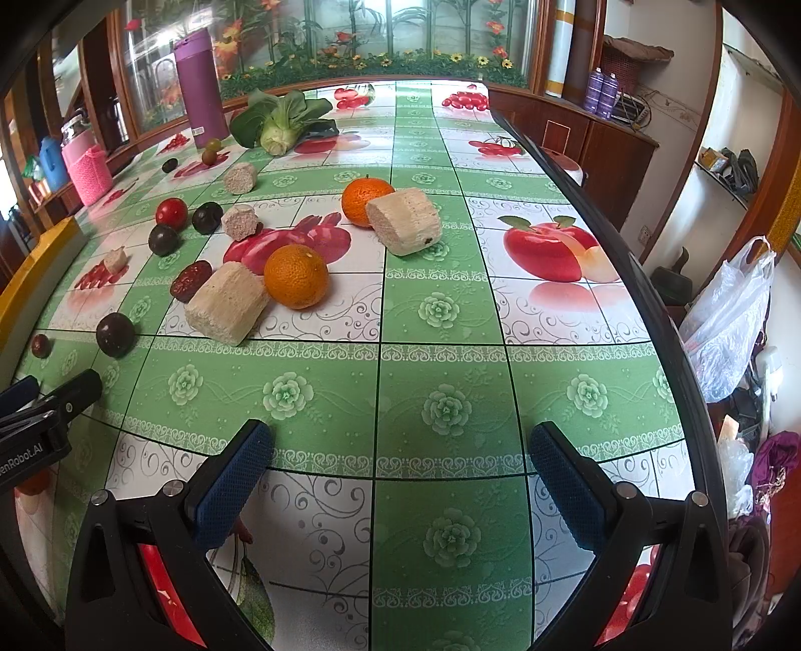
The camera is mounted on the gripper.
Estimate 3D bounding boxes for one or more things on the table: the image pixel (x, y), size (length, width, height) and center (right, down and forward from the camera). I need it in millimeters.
orange fruit: [296, 276], [29, 24, 27], [-48, -19, 141] mm

